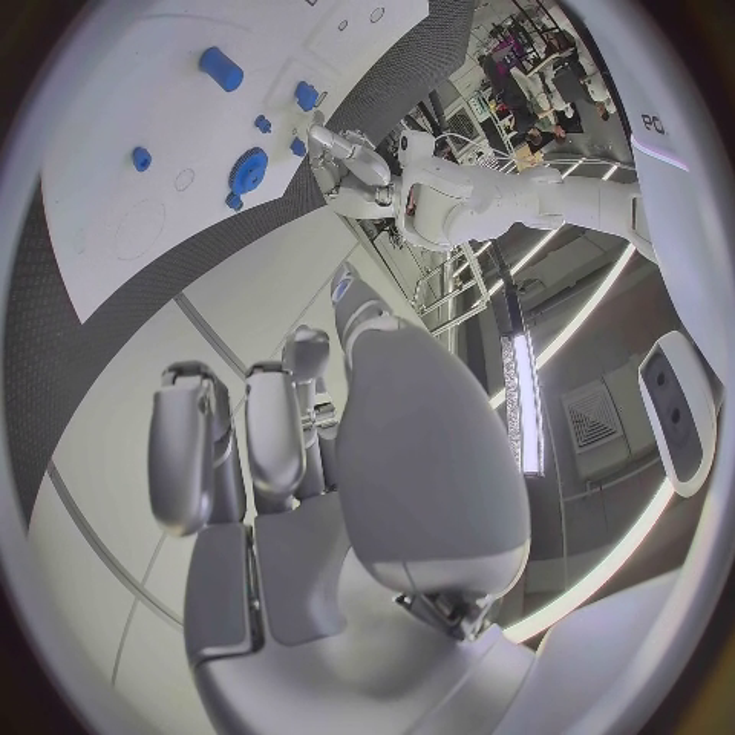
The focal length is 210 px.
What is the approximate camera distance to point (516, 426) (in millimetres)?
490

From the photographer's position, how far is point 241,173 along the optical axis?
0.200 metres

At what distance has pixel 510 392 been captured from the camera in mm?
528

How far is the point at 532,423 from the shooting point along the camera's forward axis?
1.518 feet

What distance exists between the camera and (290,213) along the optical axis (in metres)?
0.501

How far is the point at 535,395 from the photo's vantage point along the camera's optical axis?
18.68 inches

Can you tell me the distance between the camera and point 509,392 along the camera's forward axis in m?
0.530

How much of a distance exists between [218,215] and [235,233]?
4.01 inches

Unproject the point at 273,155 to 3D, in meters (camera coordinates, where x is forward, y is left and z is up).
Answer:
(0.238, 0.135, 0.266)

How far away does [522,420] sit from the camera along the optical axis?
48.2 cm

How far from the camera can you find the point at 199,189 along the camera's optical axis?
0.167m

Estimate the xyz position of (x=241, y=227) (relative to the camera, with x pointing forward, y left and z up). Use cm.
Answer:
(33.7, 23.9, 22.8)

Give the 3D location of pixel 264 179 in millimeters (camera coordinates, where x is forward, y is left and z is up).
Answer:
(273, 164, 258)
